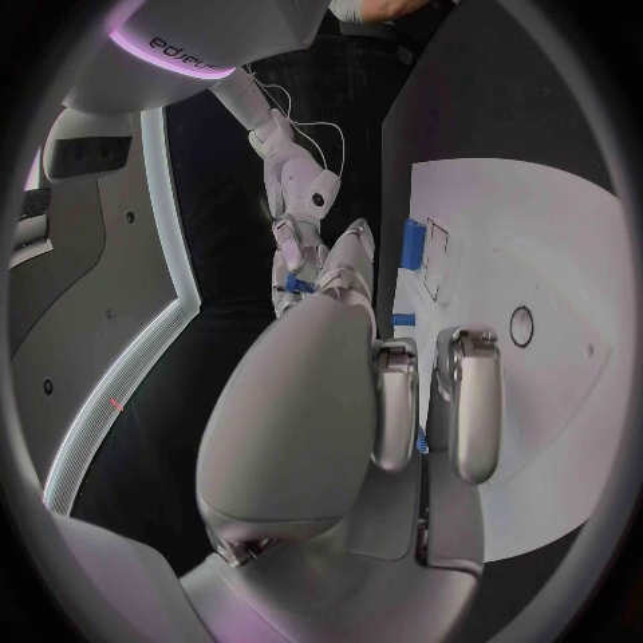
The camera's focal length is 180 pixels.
Camera-to-pixel (181, 259) range? Answer in meters. Number only.
Answer:
1.38
Report the point-to-point distance between pixel (220, 374) and pixel (415, 276). Answer in meters. Number only.
Answer:
1.18
what is distance of pixel (200, 241) to the camera
Answer in meters. Number only.
Answer:
1.39
